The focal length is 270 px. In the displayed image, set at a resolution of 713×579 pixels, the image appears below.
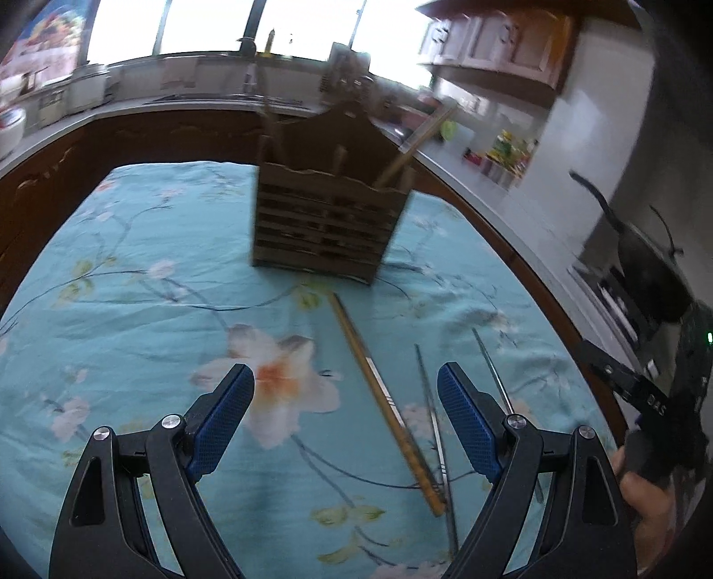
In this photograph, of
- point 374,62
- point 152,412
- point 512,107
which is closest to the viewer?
point 152,412

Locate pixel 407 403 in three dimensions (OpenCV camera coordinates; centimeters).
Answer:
(5.4, 9.3, 21.3)

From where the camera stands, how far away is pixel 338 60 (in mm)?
1077

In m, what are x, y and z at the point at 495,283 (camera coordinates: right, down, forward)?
(0.249, -0.015, 0.402)

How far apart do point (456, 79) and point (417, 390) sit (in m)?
1.82

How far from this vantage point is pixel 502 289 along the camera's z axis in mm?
397

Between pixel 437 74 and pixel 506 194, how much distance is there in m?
1.25

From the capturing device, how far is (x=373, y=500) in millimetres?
148

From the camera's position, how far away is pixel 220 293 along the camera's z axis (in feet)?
0.81

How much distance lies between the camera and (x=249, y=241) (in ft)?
1.03

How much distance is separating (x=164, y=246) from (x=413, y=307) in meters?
0.30

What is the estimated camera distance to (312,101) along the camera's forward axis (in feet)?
4.44

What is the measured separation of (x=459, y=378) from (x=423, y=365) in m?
0.16

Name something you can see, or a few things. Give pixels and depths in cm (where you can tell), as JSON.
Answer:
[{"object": "wok", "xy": [645, 267]}, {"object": "floral turquoise cloth", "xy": [133, 276], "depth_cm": 22.4}, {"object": "wooden chopstick", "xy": [383, 401], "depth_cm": 20.8}, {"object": "wooden utensil holder", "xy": [329, 214], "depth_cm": 25.2}]

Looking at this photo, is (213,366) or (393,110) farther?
(393,110)

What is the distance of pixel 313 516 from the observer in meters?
0.13

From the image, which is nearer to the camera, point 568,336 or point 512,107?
point 568,336

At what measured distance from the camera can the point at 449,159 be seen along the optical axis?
0.93 m
